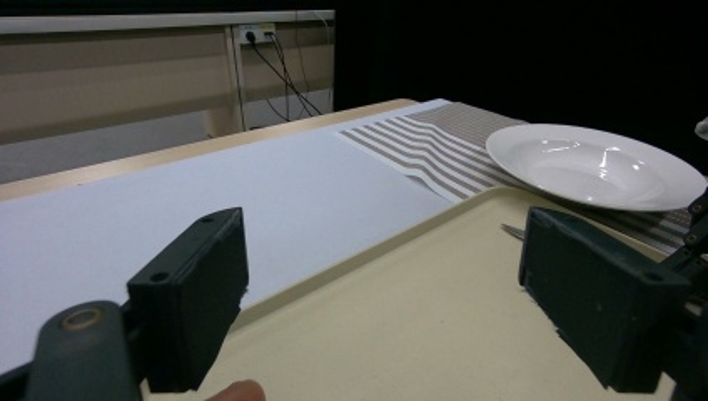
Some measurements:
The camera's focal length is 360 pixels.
Question: Is the plate located at <598, 166> at less than 30 cm from the camera?
Answer: no

Question: Is the tray located at <418, 268> at less than 60 cm from the camera?
Answer: yes

Question: Is pixel <546, 201> at less than 60 cm from the camera?
Answer: yes

Question: Is pixel <593, 269> at less than 5.7 cm from the camera?
Answer: no

Question: Is pixel <82, 84> at less than 230 cm from the camera?
Answer: yes

Question: Is pixel <334, 191> at less than 83 cm from the camera?
Answer: yes

Question: By how much does the camera's distance to pixel <451, 223> exceed its distance to pixel <471, 323>? Tell me briefly.
Answer: 9.9 cm.

